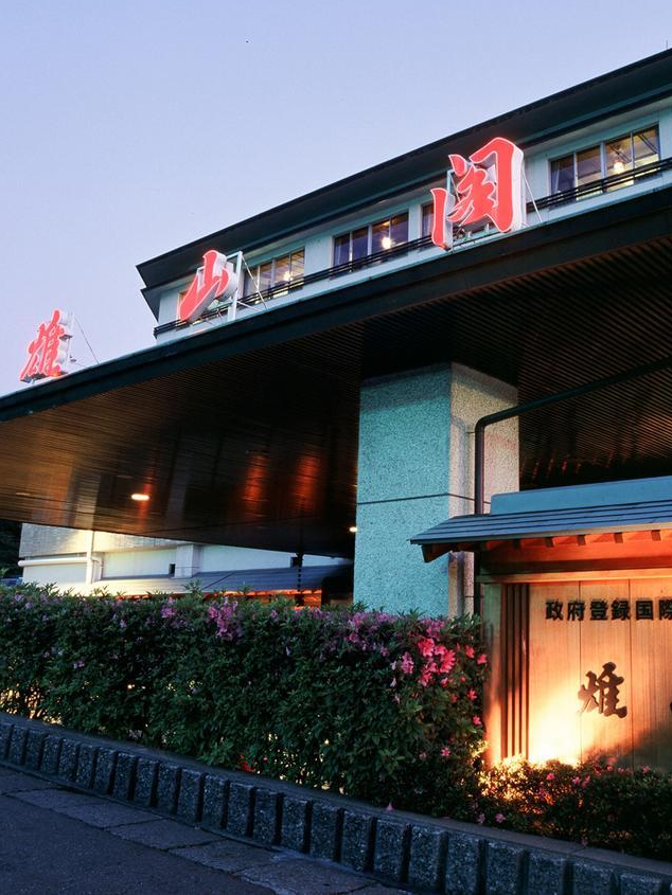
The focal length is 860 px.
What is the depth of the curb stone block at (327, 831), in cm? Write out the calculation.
Edge pixels: (328, 804), (321, 859)
True size ≈ 36.6 cm
Apparent size = √((328 − 321)² + (859 − 804)²) = 55 px
Distance = focal length × true size / apparent size = 860 × 36.6 / 55 = 572.3 cm
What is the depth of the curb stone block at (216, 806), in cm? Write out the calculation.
Edge pixels: (216, 776), (211, 829)
True size ≈ 40.0 cm
Apparent size = √((216 − 211)² + (829 − 776)²) = 53 px
Distance = focal length × true size / apparent size = 860 × 40.0 / 53 = 649.1 cm
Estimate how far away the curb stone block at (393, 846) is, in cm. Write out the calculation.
Edge pixels: (394, 819), (388, 880)
True size ≈ 38.4 cm
Apparent size = √((394 − 388)² + (880 − 819)²) = 61 px
Distance = focal length × true size / apparent size = 860 × 38.4 / 61 = 541.4 cm
